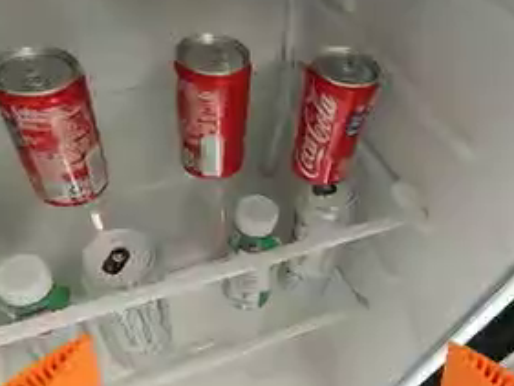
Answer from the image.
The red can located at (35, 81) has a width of 0.05 m.
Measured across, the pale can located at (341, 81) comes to 0.05 m.
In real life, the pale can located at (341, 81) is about 0.11 m long.
